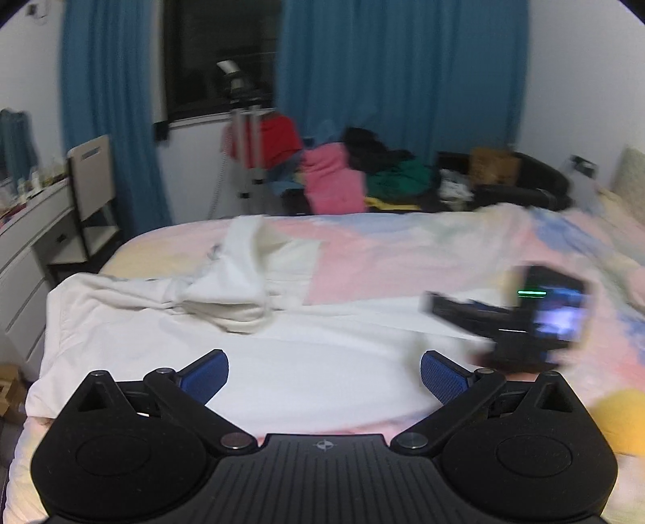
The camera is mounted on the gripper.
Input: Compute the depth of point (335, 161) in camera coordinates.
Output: 1.48 m
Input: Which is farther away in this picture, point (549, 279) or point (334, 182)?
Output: Point (334, 182)
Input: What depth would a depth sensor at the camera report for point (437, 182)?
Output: 1.35 m
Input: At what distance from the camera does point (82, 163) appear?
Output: 0.95 m
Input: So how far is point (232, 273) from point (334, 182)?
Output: 1.07 m
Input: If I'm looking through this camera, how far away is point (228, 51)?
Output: 1.37 m
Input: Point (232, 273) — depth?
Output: 0.48 m
